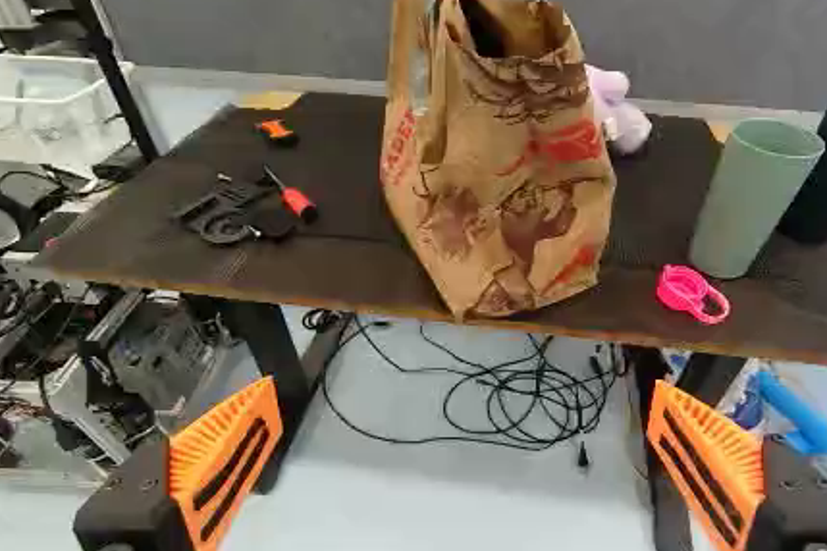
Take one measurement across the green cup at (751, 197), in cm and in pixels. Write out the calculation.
True size ≈ 8.3 cm
Opposite edges: (714, 174), (780, 216)
Size in the image = √((780 - 714)² + (216 - 174)²) = 78 px
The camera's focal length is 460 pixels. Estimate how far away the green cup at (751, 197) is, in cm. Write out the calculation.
Distance from the camera = focal length × true size / size in the image = 460 × 8.3 / 78 = 48.9 cm
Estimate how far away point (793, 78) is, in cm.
89.2
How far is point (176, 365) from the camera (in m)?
1.023
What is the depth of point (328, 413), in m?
1.162
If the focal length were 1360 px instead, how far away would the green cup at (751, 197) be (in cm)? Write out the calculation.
Distance from the camera = focal length × true size / size in the image = 1360 × 8.3 / 78 = 144.7 cm
